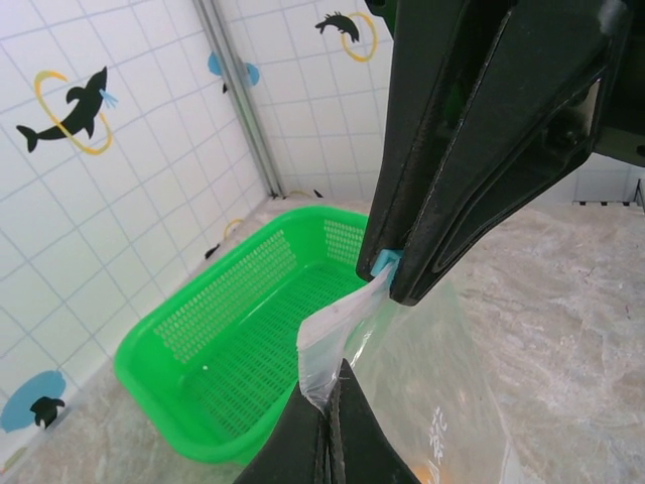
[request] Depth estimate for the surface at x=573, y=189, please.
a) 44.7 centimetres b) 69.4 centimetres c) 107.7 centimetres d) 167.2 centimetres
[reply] b
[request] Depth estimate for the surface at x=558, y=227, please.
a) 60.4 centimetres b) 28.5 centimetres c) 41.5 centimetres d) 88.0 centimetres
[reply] a
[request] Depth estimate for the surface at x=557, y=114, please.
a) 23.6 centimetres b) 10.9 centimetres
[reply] b
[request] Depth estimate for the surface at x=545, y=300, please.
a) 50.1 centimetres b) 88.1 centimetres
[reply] a
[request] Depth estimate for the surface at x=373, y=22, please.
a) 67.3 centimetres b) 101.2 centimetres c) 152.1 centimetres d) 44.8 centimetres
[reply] a
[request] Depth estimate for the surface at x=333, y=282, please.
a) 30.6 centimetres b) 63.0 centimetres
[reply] b
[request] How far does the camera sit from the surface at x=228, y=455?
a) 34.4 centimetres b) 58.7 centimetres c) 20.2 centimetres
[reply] a
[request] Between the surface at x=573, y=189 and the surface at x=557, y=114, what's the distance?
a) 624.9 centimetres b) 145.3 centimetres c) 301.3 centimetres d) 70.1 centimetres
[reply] d
